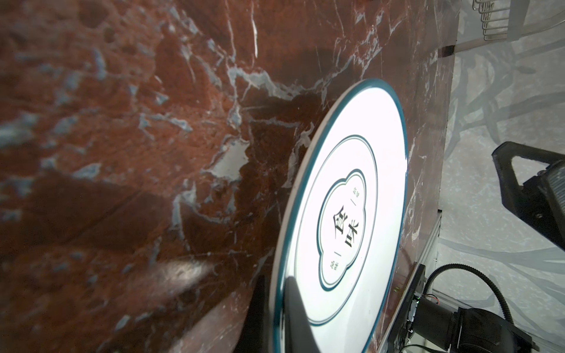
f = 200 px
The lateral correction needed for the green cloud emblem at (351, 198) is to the right.
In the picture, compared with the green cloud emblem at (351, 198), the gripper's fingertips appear lower.
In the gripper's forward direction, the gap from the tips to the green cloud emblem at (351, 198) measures 2.8 in.
